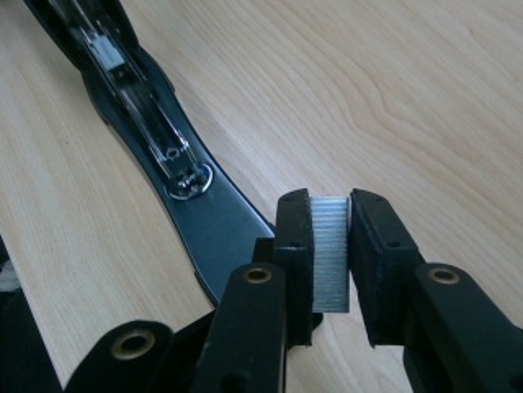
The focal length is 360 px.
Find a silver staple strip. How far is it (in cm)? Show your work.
Position in the image: (327, 207)
Edge pixels: (329, 197), (329, 311)
Apparent span = 311 - 197 = 114 px
Real span ≈ 3.4 cm
Depth = focal length × real span / apparent span = 360 × 3.4 / 114 = 10.7 cm
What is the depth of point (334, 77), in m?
0.265
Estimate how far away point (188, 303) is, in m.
0.198
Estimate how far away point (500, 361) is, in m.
0.049
